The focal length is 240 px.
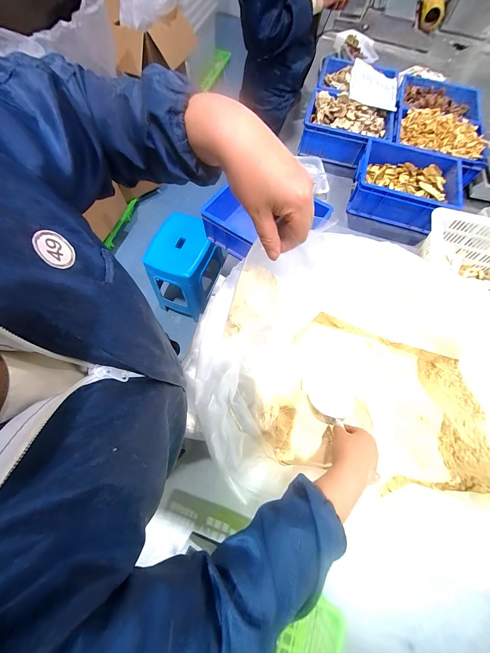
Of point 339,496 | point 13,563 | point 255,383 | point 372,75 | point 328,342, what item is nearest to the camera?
point 13,563

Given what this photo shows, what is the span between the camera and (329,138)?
941mm

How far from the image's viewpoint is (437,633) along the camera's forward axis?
1.631ft

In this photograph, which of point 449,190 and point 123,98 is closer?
point 123,98

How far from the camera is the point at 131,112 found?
0.759 feet

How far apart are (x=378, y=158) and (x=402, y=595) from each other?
128.6 cm

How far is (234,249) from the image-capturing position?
0.792 m

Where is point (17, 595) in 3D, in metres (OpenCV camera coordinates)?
(-0.118, 0.140, 0.127)

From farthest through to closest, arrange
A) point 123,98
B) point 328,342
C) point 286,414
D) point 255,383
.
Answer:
point 328,342 → point 286,414 → point 255,383 → point 123,98

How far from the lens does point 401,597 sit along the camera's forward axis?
52.5 centimetres

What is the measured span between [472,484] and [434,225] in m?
0.660

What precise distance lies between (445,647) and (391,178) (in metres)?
1.257

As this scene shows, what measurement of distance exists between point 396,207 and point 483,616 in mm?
1065

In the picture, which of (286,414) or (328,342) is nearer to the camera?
(286,414)

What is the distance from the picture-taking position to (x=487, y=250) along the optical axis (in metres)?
0.736

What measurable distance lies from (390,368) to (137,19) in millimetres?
2524

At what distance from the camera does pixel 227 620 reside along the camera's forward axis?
0.205m

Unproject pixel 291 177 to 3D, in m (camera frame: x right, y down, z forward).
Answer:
(0.043, -0.138, 0.220)

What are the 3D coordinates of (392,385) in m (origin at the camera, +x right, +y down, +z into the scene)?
(0.365, 0.146, 0.598)

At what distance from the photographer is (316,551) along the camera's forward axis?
263mm

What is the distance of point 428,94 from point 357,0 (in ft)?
3.241

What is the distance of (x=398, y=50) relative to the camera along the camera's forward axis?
1.362m

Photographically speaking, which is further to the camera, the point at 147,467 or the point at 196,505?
the point at 196,505
